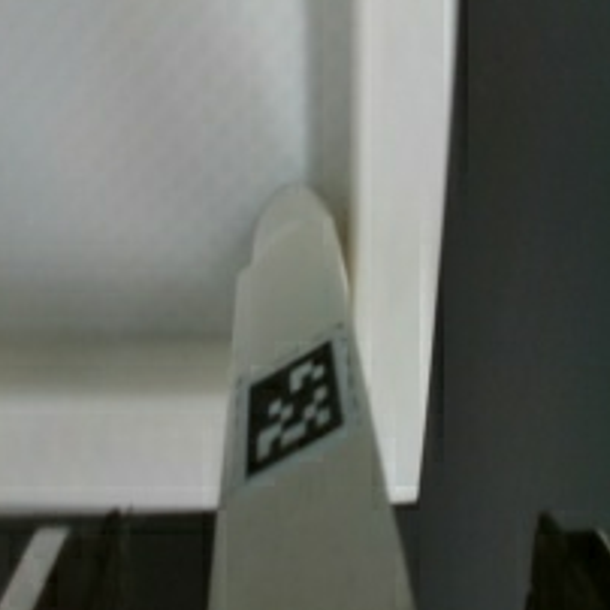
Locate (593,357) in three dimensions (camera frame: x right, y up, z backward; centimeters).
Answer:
(12.2, -1.3, -20.4)

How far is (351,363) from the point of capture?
0.104 metres

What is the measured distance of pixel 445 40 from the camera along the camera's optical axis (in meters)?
0.144

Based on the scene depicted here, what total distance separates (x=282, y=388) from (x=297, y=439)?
0.51 inches

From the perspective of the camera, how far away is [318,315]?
0.120 metres

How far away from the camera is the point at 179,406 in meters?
0.167

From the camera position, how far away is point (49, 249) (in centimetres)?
17.7

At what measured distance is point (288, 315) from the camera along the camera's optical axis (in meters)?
0.124

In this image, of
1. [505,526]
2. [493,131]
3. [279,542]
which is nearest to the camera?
[279,542]

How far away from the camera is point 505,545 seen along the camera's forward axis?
0.223m

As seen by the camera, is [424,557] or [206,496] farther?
[424,557]

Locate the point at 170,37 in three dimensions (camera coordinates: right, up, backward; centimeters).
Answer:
(-4.6, 5.1, -16.3)

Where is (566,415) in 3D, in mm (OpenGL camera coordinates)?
(114, -27, -209)

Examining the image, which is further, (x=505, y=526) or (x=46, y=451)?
(x=505, y=526)

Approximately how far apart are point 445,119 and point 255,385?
8.0 centimetres

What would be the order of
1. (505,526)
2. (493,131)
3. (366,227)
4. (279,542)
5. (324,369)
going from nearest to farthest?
(279,542), (324,369), (366,227), (493,131), (505,526)

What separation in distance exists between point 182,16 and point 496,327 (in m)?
0.139

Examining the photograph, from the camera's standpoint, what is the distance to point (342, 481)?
8.5 cm

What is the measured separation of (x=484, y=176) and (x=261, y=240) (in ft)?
0.285

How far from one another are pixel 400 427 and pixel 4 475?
0.460 feet

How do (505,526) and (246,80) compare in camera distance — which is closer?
(246,80)

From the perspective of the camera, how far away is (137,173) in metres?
0.173
